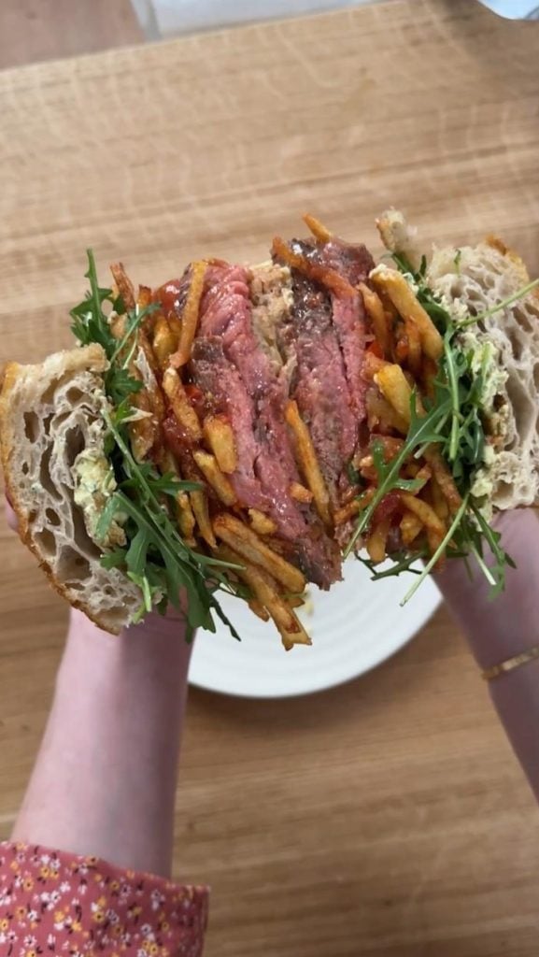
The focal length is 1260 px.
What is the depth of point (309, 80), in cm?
101.7
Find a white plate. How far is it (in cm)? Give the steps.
Pixel: (333, 635)
Edge pixels: (190, 678), (438, 598)
Size in pixels = sqrt((438 - 190)^2 + (678 - 598)^2) = 261 px
Real size: about 20.0 cm
Distance = focal length * real size / size in pixels = 1260 * 20.0 / 261 = 96.6 cm
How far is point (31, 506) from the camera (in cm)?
74.1
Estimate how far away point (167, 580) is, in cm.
74.3
